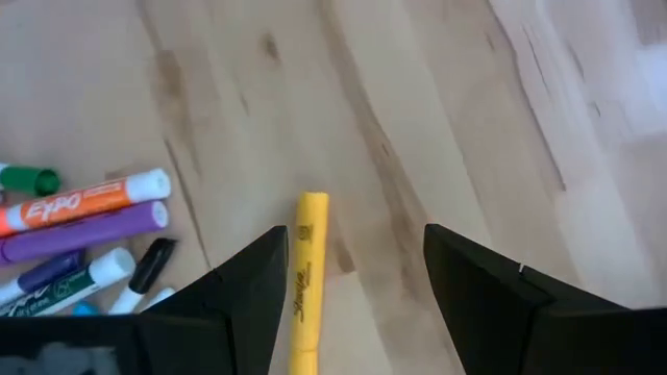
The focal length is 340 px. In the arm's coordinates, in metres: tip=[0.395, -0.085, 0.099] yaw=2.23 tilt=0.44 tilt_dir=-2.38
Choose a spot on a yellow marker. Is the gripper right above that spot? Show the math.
Yellow marker: pixel (314, 202)
Where the gripper would land: (356, 228)
Offset right in the picture ≈ -0.025 m
Offset up in the picture ≈ 0.015 m
Picture right, in the arm's axes = (cos(yaw), sin(yaw)) = (cos(2.23), sin(2.23)) = (-0.612, 0.790)
Picture up, in the arm's axes = (-sin(yaw), cos(yaw)) = (-0.790, -0.612)
Move = offset right * picture right + offset up * picture up = -0.025 * (-0.612, 0.790) + 0.015 * (-0.790, -0.612) = (0.003, -0.029) m
Goal = tip + move = (0.395, -0.085) + (0.003, -0.029) = (0.398, -0.114) m
Length of the move = sqrt(0.003^2 + (-0.029)^2) = 0.029 m
Lined up (within 0.02 m)? 0.029 >= 0.02, so no
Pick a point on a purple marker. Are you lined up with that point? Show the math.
Purple marker: pixel (102, 228)
Where the gripper would land: (356, 228)
Offset right in the picture ≈ -0.150 m
Offset up in the picture ≈ -0.001 m
Picture right, in the arm's axes = (cos(yaw), sin(yaw)) = (cos(2.23), sin(2.23)) = (-0.612, 0.790)
Picture up, in the arm's axes = (-sin(yaw), cos(yaw)) = (-0.790, -0.612)
Move = offset right * picture right + offset up * picture up = -0.150 * (-0.612, 0.790) + (-0.001) * (-0.790, -0.612) = (0.093, -0.118) m
Goal = tip + move = (0.395, -0.085) + (0.093, -0.118) = (0.488, -0.203) m
Length of the move = sqrt(0.093^2 + (-0.118)^2) = 0.150 m
Lined up (within 0.02 m)? 0.150 >= 0.02, so no
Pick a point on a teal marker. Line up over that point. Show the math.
Teal marker: pixel (35, 181)
Where the gripper would land: (356, 228)
Offset right in the picture ≈ -0.192 m
Offset up in the picture ≈ 0.026 m
Picture right, in the arm's axes = (cos(yaw), sin(yaw)) = (cos(2.23), sin(2.23)) = (-0.612, 0.790)
Picture up, in the arm's axes = (-sin(yaw), cos(yaw)) = (-0.790, -0.612)
Move = offset right * picture right + offset up * picture up = -0.192 * (-0.612, 0.790) + 0.026 * (-0.790, -0.612) = (0.097, -0.168) m
Goal = tip + move = (0.395, -0.085) + (0.097, -0.168) = (0.492, -0.253) m
Length of the move = sqrt(0.097^2 + (-0.168)^2) = 0.194 m
Lined up to begin with (within 0.02 m)? 0.194 >= 0.02, so no
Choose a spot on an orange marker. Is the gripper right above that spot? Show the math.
Orange marker: pixel (144, 186)
Where the gripper would land: (356, 228)
Offset right in the picture ≈ -0.125 m
Offset up in the picture ≈ 0.023 m
Picture right, in the arm's axes = (cos(yaw), sin(yaw)) = (cos(2.23), sin(2.23)) = (-0.612, 0.790)
Picture up, in the arm's axes = (-sin(yaw), cos(yaw)) = (-0.790, -0.612)
Move = offset right * picture right + offset up * picture up = -0.125 * (-0.612, 0.790) + 0.023 * (-0.790, -0.612) = (0.058, -0.113) m
Goal = tip + move = (0.395, -0.085) + (0.058, -0.113) = (0.453, -0.198) m
Length of the move = sqrt(0.058^2 + (-0.113)^2) = 0.127 m
Lined up (within 0.02 m)? 0.127 >= 0.02, so no
